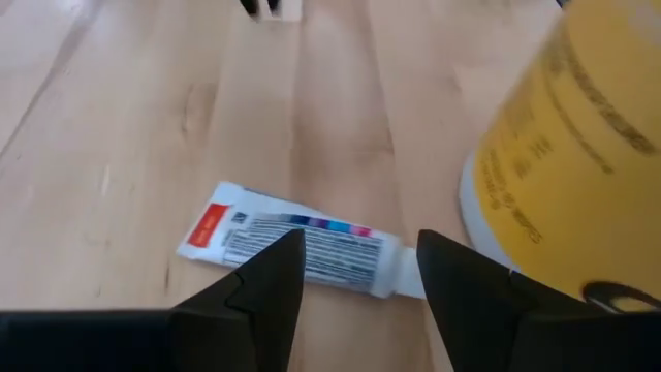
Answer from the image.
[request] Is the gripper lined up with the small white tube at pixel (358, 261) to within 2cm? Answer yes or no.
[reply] yes
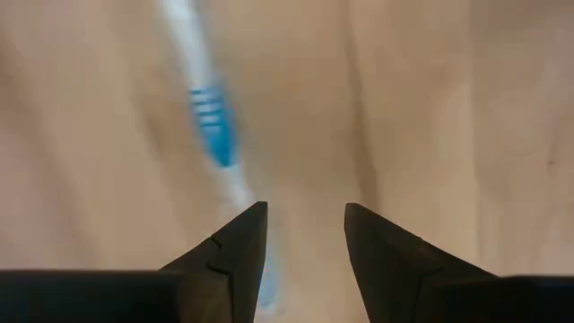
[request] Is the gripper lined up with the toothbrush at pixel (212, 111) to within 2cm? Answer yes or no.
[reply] no
